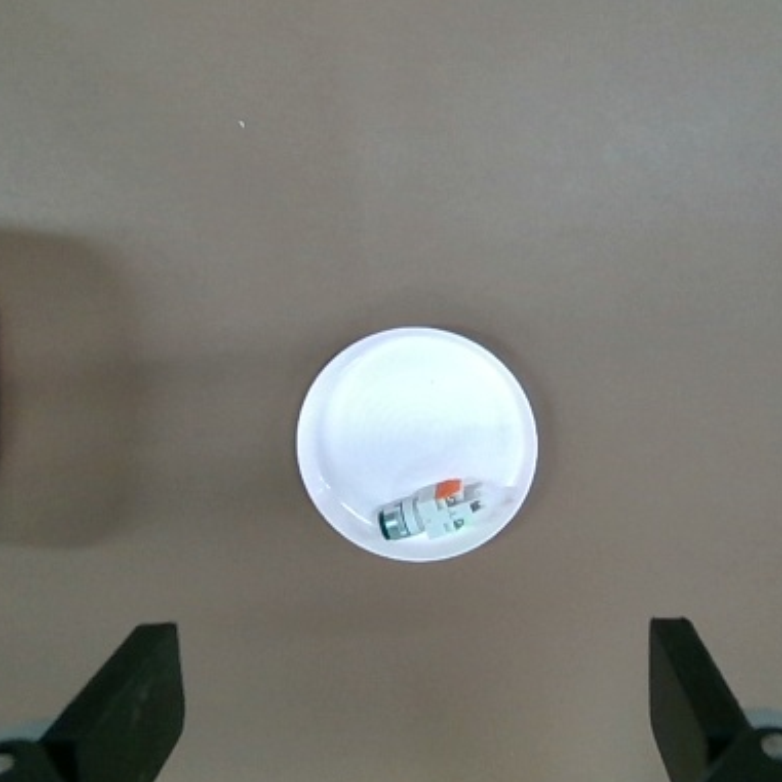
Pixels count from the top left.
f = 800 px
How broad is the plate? That'd be about 18 centimeters.
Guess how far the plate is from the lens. Roughly 62 centimeters from the viewpoint.
